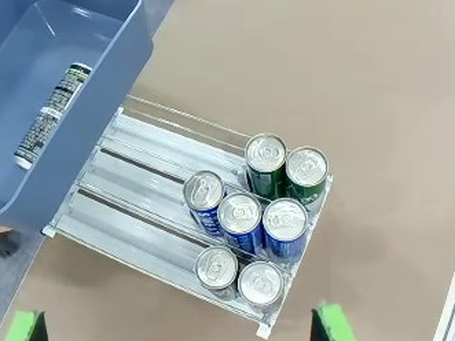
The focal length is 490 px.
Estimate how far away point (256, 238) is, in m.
0.590
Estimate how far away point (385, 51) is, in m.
0.776
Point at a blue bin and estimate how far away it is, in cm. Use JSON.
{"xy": [48, 11], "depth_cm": 58.5}
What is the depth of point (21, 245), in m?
1.743
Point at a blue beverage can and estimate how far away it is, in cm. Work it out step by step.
Pixel: (241, 208)
Opposite edges: (221, 224), (260, 222)
Span in pixels = √((260 - 221)² + (224 - 222)²) = 39 px
Actual span ≈ 4.6 cm
Distance from the camera = focal length · actual span / span in pixels = 490 · 4.6 / 39 = 57.8 cm
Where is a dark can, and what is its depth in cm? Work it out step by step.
Pixel: (204, 187)
Opposite edges: (186, 201), (220, 204)
Span in pixels = √((220 - 186)² + (204 - 201)²) = 34 px
Actual span ≈ 4.1 cm
Distance from the camera = focal length · actual span / span in pixels = 490 · 4.1 / 34 = 59.1 cm
